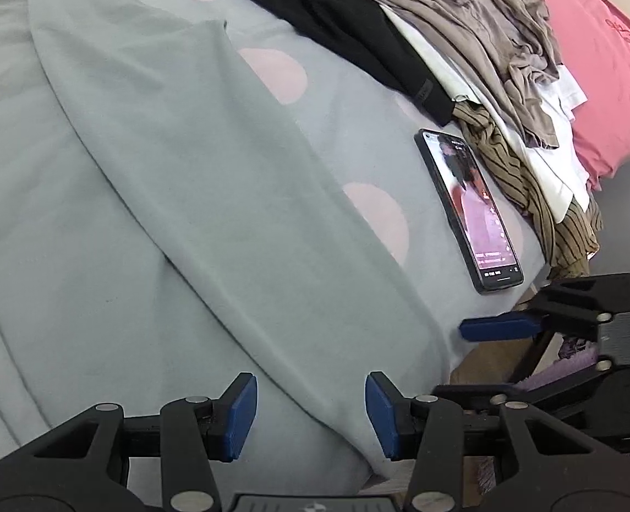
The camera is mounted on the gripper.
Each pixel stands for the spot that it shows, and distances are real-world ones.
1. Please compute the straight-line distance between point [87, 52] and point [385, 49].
approximately 28.4 centimeters
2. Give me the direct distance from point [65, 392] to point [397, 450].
approximately 14.8 centimeters
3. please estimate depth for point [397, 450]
approximately 9.6 centimeters
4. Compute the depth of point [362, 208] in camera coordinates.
approximately 29.1 centimeters
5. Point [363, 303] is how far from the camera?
approximately 25.1 centimeters
